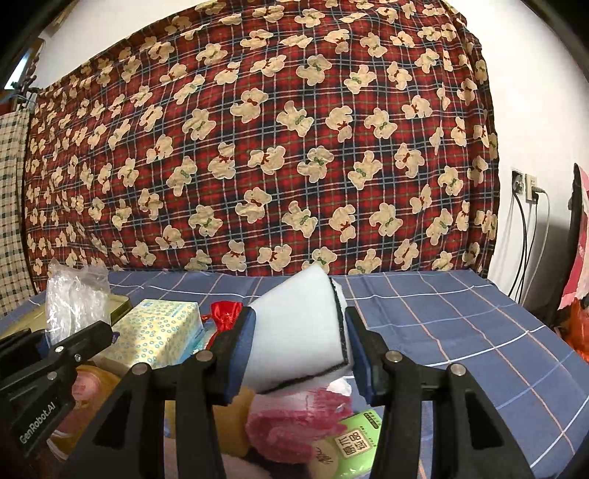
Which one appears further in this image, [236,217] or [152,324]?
[236,217]

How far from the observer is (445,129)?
384mm

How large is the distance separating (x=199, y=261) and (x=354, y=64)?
561 millimetres

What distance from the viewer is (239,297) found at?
1.265 feet

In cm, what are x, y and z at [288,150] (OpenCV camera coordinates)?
(-1.8, -19.8, 40.5)

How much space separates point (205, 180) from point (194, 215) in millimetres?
78

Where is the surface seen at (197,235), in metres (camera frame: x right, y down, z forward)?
(-0.214, -0.038, 0.453)

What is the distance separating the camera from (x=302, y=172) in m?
0.420

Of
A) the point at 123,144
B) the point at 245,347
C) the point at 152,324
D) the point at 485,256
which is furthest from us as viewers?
the point at 485,256

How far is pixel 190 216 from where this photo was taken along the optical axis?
437 millimetres

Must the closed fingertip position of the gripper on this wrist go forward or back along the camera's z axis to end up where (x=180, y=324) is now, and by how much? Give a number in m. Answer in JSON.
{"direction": "forward", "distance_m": 0.083}

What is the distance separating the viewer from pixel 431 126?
37.4 cm

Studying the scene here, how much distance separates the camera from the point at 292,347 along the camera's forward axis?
9.1cm

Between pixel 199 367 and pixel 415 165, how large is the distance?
0.498 m

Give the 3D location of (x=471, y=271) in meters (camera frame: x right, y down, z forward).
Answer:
(0.444, 0.046, 0.449)

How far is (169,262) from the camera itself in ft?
1.557

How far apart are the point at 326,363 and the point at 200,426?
0.054 m

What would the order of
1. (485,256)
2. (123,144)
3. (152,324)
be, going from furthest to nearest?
(485,256), (123,144), (152,324)

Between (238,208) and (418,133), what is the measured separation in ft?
1.369

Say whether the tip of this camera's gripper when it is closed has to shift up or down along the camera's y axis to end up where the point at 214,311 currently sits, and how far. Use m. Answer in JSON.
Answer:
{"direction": "down", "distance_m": 0.024}

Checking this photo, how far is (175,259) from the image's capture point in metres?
0.474

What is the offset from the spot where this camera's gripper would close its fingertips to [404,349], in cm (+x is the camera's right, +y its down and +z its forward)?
(13.2, 8.1, 11.0)

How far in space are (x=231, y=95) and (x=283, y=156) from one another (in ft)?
0.555

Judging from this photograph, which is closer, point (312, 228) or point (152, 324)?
point (152, 324)

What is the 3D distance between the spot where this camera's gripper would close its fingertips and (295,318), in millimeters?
29

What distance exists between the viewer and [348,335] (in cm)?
9.2

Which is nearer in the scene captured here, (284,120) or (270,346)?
(270,346)
